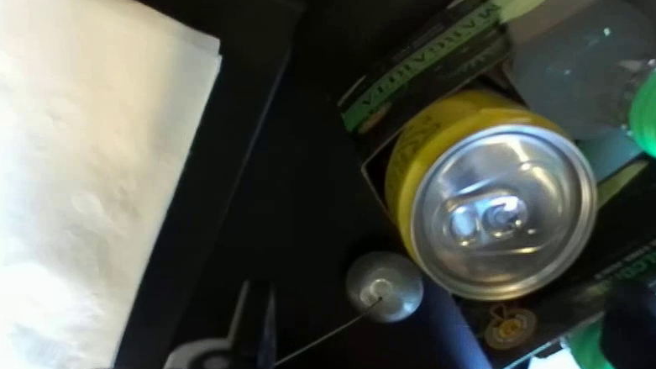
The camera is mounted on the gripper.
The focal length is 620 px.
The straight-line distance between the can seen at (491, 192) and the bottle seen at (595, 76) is 65 millimeters.
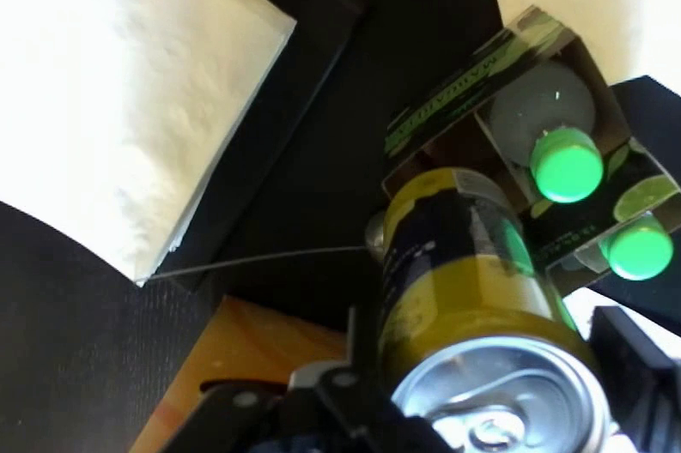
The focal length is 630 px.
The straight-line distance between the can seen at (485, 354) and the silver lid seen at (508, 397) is 13 millimeters.
